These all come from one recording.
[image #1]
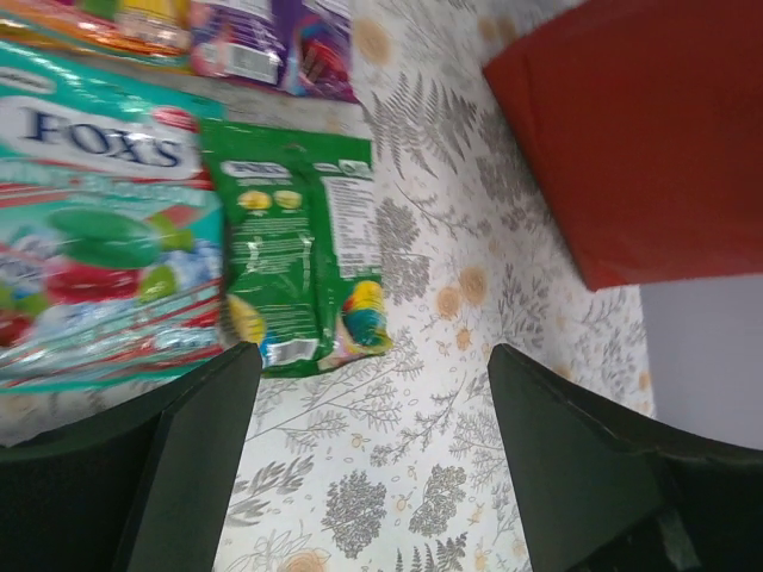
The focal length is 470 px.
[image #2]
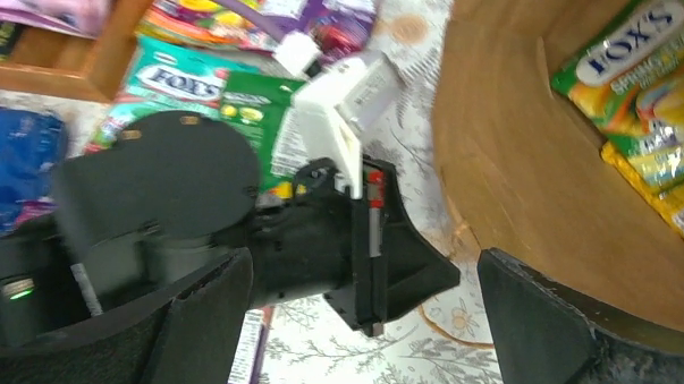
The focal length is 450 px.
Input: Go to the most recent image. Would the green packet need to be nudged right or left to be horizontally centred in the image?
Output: left
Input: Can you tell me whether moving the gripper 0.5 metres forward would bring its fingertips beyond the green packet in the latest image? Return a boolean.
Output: True
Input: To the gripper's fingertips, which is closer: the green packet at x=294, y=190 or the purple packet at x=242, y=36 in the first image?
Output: green packet
